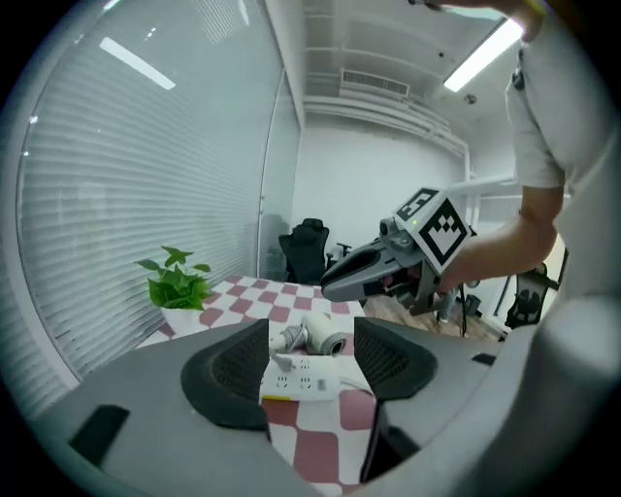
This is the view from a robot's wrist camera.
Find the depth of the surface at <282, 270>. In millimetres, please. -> approx. 2005mm
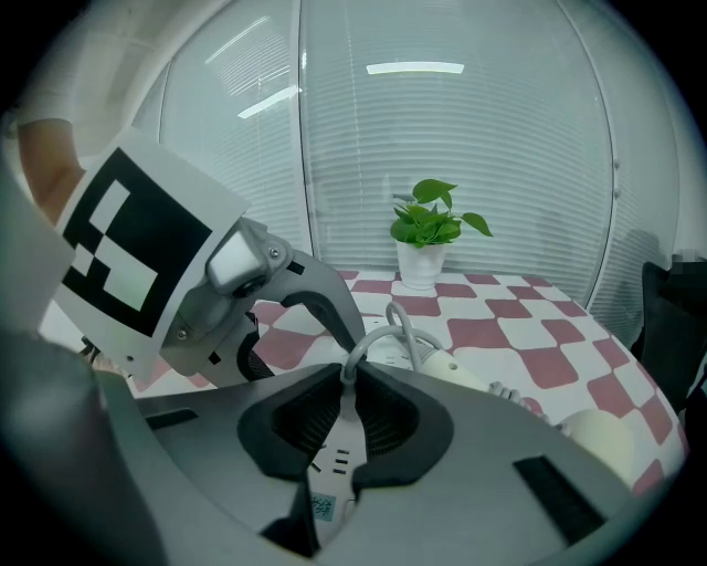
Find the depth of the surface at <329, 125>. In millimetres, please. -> approx. 369mm
